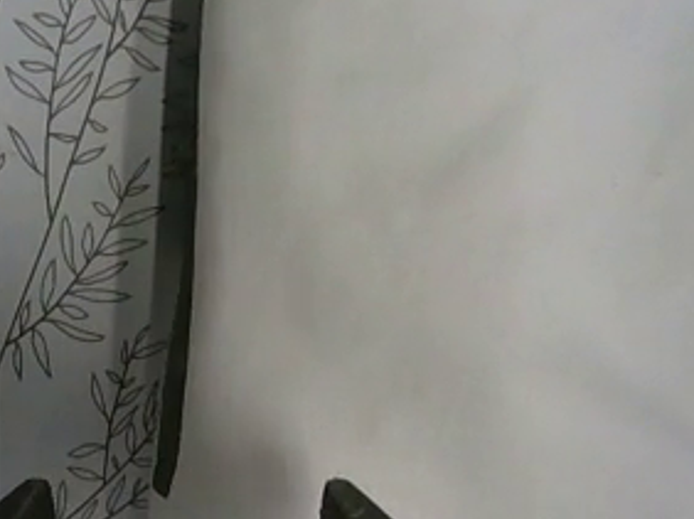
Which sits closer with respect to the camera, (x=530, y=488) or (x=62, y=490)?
(x=62, y=490)

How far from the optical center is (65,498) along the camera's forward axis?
16.2 centimetres

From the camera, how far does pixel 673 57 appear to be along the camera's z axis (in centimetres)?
18.2

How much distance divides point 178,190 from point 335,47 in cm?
3.5

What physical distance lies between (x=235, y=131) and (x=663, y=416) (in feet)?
0.323

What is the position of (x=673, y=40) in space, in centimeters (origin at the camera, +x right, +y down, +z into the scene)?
(5.5, -3.7, 18.1)

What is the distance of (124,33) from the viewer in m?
0.157

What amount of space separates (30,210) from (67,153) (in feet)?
0.036

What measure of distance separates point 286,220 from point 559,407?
2.52 inches

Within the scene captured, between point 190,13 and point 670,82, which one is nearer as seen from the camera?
point 190,13

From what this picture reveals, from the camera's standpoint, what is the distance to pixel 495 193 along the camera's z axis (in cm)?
17.0

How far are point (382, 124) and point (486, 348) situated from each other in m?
0.044

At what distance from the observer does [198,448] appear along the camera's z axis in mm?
163

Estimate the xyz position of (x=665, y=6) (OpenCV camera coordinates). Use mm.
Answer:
(53, -42, 180)

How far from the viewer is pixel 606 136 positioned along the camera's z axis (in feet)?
0.585

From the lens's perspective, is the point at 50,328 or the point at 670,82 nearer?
the point at 50,328

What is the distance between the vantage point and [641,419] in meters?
0.188

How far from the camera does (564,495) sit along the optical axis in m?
0.187

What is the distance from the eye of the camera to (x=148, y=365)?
16.5 centimetres

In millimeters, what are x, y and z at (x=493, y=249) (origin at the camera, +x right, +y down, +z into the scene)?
(24, -1, 172)

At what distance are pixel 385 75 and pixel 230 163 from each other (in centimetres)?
2.8
